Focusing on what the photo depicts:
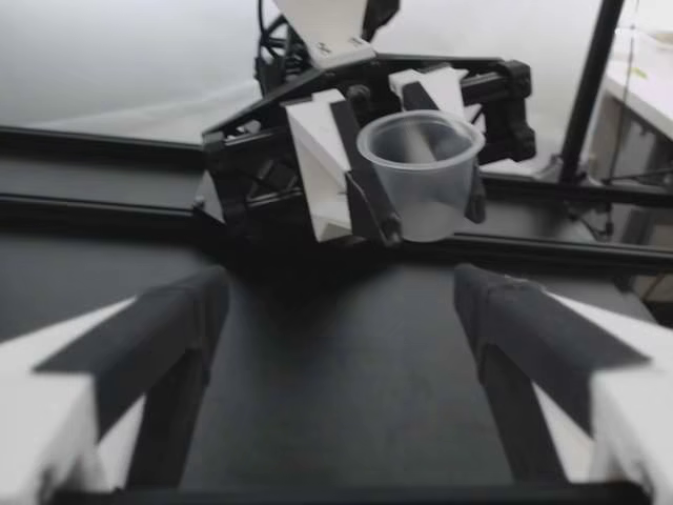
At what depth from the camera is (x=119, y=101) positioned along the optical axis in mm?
909

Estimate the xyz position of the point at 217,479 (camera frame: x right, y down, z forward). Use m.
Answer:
(-0.078, 0.129, 0.374)

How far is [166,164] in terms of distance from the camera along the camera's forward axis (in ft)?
2.459

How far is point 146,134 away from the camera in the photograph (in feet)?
2.849

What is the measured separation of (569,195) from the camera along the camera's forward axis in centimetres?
78.2

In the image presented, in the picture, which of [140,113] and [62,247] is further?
[140,113]

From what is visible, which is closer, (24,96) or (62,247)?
(62,247)

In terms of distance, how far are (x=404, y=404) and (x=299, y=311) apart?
0.125m

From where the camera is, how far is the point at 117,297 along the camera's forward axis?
20.41 inches

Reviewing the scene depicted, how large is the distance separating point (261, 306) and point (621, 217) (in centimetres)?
47.8

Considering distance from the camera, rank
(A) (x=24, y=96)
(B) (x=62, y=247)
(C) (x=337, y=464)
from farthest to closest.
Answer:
(A) (x=24, y=96) > (B) (x=62, y=247) > (C) (x=337, y=464)

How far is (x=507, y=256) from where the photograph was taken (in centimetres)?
63.5

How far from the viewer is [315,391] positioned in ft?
1.463

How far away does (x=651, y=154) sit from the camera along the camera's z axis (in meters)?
1.196

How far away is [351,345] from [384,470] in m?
0.121

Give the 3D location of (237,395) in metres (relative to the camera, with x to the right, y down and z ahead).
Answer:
(-0.078, 0.095, 0.436)

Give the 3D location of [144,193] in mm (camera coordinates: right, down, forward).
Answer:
(-215, -57, 679)

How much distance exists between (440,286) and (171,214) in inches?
10.15

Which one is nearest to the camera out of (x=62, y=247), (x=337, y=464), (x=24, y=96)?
(x=337, y=464)

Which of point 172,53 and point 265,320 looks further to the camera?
point 172,53

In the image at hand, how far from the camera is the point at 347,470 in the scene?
0.389m

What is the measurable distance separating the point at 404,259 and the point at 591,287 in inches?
6.71

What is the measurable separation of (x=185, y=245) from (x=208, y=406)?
0.214 metres
